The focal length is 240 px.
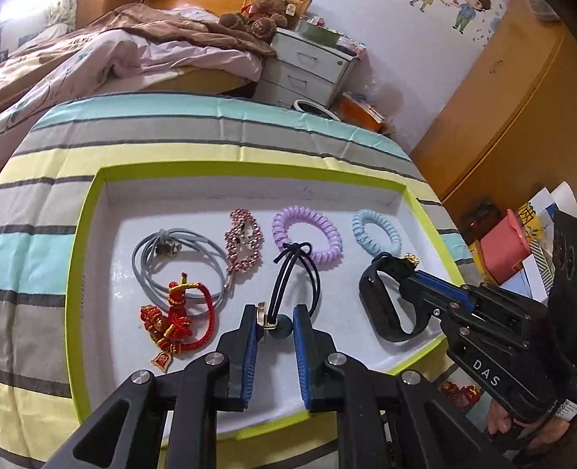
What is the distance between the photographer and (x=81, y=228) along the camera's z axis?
91 millimetres

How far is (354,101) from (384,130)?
27.7 centimetres

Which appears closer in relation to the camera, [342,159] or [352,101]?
[342,159]

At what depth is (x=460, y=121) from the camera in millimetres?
886

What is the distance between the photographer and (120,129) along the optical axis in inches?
7.27

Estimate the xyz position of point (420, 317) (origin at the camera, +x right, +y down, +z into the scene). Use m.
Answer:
(0.097, 0.058, 0.150)

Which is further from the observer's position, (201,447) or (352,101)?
(352,101)

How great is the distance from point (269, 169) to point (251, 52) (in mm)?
1072

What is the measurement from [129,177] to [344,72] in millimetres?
1161

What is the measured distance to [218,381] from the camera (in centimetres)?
6.8

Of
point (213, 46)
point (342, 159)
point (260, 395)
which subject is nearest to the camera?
point (260, 395)

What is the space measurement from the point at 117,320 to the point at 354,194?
0.697ft

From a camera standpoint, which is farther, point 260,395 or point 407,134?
point 407,134

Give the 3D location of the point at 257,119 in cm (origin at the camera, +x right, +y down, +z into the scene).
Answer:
(-3.7, -13.9, 27.0)

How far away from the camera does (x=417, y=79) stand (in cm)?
114.3

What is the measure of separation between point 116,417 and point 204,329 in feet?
0.236

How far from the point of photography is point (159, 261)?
5.02 inches

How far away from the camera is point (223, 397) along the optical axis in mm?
62

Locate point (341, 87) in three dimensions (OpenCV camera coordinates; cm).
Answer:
(30.0, -81.8, 114.9)

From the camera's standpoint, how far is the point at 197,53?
2.118ft

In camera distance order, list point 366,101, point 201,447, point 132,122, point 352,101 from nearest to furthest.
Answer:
point 201,447 → point 132,122 → point 352,101 → point 366,101

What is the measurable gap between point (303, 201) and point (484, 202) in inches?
37.12

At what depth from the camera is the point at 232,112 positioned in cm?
26.2
